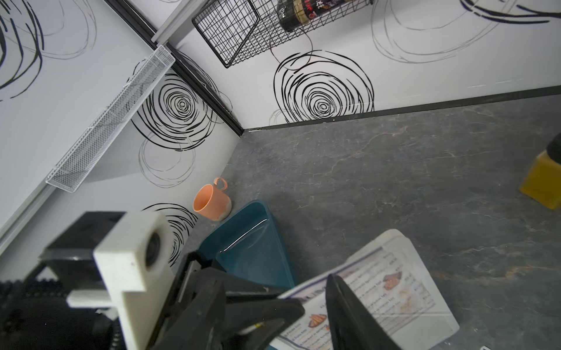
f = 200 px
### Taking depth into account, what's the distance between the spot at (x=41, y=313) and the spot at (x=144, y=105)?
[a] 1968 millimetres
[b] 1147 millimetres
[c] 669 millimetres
c

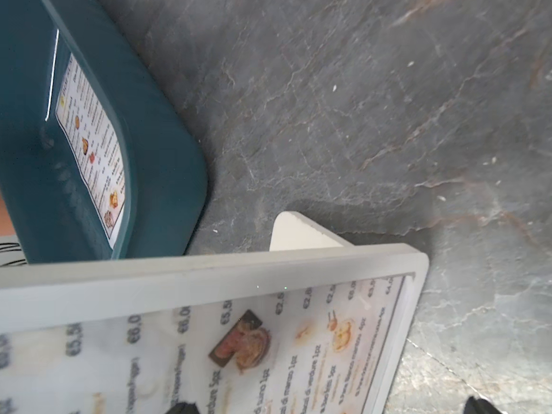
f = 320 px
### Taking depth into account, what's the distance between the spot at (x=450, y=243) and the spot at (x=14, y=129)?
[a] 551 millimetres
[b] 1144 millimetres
a

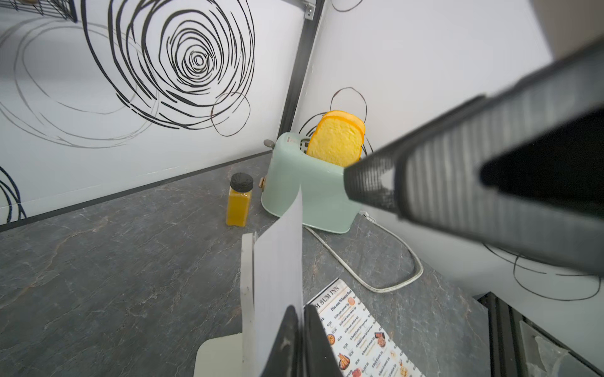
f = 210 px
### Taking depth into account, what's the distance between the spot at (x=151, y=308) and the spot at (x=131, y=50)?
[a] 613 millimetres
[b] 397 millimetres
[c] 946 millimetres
b

